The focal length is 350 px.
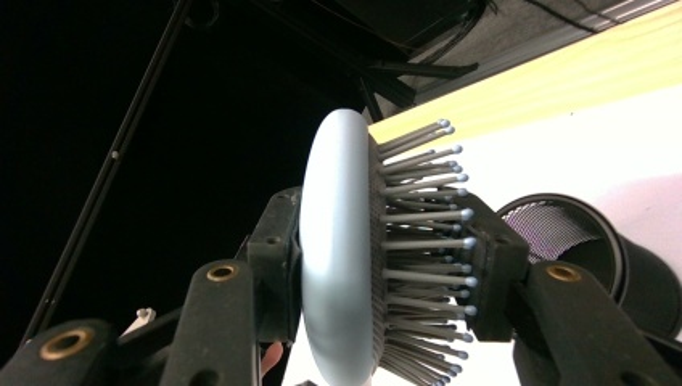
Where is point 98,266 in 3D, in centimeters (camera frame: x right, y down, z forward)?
(-70.7, 21.7, 101.6)

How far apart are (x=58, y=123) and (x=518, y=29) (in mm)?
1536

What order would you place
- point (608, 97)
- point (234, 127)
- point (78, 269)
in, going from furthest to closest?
point (234, 127) → point (78, 269) → point (608, 97)

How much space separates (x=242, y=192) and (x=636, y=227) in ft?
3.835

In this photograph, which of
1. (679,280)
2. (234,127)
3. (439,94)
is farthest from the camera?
(439,94)

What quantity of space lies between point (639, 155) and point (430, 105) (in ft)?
1.011

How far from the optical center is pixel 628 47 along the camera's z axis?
32.5 cm

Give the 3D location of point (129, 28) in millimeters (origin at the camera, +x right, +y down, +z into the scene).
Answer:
(-647, -504, 1065)

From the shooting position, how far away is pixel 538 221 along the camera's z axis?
240 millimetres

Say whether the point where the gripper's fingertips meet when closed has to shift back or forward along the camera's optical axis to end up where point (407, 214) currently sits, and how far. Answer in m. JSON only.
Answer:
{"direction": "back", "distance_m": 0.022}

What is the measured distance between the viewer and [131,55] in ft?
3.488

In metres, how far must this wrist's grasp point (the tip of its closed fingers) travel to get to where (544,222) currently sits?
0.187

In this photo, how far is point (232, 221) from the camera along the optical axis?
1252 mm

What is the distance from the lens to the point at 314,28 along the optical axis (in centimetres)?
136.2

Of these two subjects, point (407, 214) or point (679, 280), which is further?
point (679, 280)

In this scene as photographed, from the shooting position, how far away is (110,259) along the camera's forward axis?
3.385 ft

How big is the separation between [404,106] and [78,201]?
4.368 feet

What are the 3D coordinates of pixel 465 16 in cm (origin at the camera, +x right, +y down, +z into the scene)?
(54.1, -75.8, 150.2)

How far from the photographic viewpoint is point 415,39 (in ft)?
5.298

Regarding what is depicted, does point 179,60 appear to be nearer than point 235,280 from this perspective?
No

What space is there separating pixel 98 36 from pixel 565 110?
1.217 m

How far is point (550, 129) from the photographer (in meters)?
0.336

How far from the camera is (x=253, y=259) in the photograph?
75 millimetres

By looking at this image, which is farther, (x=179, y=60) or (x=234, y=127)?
(x=234, y=127)

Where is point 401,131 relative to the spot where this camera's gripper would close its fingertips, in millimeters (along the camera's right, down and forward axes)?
(92, -108, 469)

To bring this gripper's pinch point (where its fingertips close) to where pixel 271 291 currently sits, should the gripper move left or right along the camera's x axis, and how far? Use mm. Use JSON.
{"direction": "left", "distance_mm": 24}

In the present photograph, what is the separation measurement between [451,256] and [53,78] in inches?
49.30
